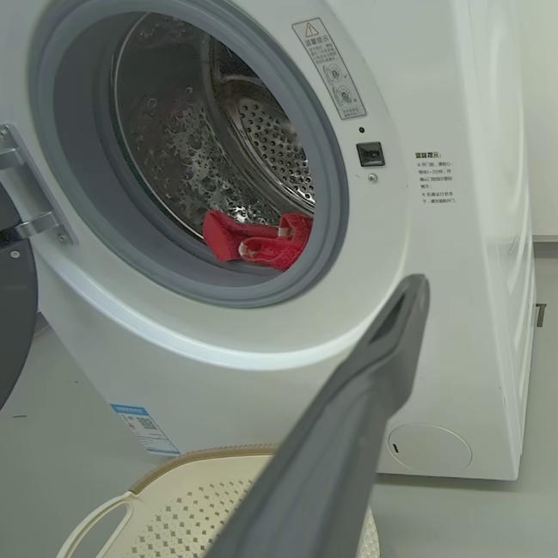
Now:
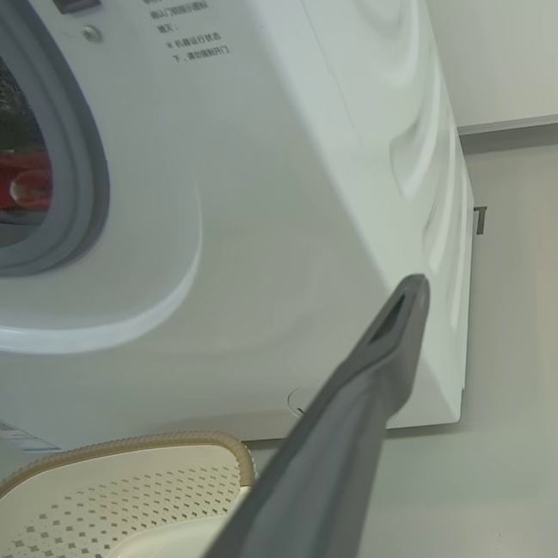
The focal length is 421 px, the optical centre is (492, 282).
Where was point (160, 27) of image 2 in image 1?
[422, 185]
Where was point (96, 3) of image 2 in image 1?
[382, 164]
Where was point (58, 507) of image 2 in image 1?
[191, 495]
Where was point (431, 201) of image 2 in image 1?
[519, 295]
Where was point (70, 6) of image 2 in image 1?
[367, 163]
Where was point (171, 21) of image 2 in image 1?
[429, 183]
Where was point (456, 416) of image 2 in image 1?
[514, 475]
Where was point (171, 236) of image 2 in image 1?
[361, 297]
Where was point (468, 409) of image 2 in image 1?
[524, 473]
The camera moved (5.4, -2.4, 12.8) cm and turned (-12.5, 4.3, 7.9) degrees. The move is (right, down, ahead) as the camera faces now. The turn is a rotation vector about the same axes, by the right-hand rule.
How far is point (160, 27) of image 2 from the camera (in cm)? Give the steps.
Match in image 1: (422, 185)
Lens distortion: too large to triangulate
Estimated depth ≈ 18.7 cm
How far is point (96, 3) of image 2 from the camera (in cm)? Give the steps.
Match in image 1: (382, 164)
Lens distortion: too large to triangulate
Estimated depth ≈ 19.2 cm
